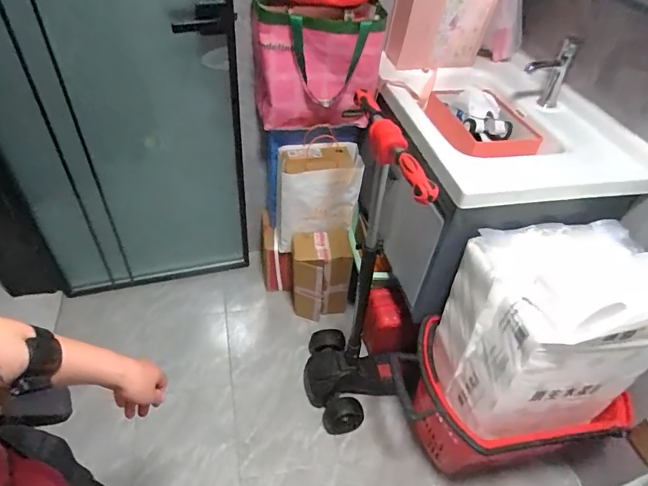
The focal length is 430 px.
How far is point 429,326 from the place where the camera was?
122.3cm

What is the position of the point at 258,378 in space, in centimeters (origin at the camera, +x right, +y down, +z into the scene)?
(-22.9, 47.3, 145.9)

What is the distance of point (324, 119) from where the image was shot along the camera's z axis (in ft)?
4.178

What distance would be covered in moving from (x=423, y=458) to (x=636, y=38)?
3.990ft

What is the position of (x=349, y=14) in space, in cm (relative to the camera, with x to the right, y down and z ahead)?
(6.5, -59.1, 114.9)

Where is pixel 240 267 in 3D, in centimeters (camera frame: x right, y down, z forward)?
(-34.1, 10.2, 173.0)

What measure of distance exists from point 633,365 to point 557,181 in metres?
0.434

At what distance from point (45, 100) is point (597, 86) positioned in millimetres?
1452

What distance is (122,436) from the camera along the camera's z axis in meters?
1.244

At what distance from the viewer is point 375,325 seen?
1462 millimetres

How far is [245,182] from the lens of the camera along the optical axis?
153.5 centimetres

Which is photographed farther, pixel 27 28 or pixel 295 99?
pixel 295 99

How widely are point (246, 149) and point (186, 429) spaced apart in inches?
36.41

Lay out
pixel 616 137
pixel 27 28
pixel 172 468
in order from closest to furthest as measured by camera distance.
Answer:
1. pixel 27 28
2. pixel 616 137
3. pixel 172 468

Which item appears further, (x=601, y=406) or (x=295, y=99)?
(x=295, y=99)

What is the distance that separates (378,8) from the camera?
1.140m

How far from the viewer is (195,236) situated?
1669 mm

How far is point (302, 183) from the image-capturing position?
1.321 metres

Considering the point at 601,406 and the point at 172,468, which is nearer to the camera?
the point at 601,406

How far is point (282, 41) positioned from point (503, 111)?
0.620m

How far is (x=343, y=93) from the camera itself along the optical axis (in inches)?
47.77

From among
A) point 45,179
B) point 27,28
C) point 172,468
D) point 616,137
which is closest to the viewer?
point 27,28

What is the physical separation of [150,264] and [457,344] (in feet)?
3.855
